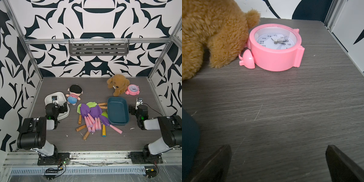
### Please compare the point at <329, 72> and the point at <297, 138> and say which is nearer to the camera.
point at <297, 138>

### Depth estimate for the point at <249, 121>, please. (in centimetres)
14.9

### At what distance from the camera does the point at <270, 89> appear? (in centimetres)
18.4

